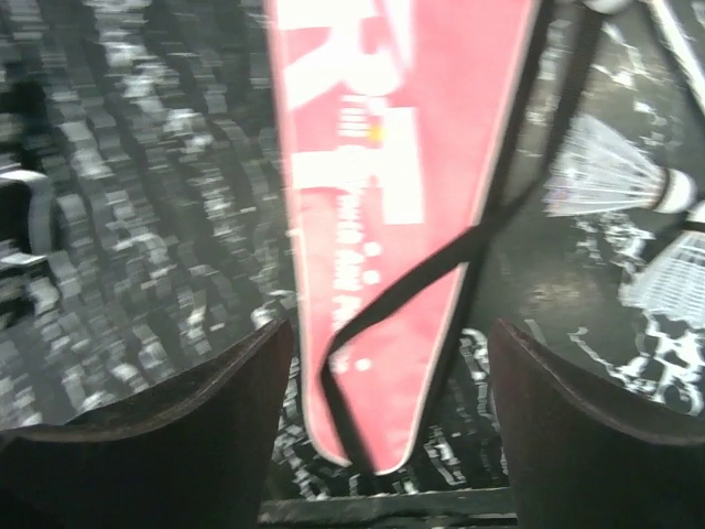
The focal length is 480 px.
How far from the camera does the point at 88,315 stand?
0.558 m

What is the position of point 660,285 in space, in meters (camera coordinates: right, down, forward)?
(0.198, 0.014, 0.287)

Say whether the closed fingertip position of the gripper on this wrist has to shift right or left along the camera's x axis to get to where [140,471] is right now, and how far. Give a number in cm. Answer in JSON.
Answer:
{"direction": "left", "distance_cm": 3.9}

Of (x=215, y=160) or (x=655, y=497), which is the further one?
(x=215, y=160)

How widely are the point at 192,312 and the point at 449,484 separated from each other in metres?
0.294

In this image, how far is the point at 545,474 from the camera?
0.297ft

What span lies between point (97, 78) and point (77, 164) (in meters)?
0.092

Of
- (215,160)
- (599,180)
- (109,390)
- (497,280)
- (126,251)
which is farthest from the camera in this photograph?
(109,390)

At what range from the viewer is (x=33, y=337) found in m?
0.613

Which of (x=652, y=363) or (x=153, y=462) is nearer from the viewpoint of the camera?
(x=153, y=462)

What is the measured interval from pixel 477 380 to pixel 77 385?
1.610ft

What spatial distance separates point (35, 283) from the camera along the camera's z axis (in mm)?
585

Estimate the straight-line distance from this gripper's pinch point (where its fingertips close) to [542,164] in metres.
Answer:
0.220

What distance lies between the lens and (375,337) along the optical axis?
388 millimetres

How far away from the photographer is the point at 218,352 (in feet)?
1.590

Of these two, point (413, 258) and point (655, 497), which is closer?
point (655, 497)

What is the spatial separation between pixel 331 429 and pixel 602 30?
1.188 feet

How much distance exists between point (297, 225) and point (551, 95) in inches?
8.33

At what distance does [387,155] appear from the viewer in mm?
343

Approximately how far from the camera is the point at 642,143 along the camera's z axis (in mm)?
284

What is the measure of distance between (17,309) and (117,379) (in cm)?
15.0

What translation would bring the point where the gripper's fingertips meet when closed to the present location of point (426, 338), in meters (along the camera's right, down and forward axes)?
(0.046, 0.036, 0.216)

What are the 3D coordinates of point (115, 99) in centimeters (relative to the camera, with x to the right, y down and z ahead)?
(-22.1, -15.4, 46.4)

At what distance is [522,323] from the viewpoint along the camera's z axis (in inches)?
13.52

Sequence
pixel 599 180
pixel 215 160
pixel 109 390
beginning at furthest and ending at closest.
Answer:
pixel 109 390 → pixel 215 160 → pixel 599 180

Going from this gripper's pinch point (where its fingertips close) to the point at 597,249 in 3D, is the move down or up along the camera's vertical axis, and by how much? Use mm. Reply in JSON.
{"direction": "up", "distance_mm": 32}

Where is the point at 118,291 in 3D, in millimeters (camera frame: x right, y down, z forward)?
(-247, 29, 527)
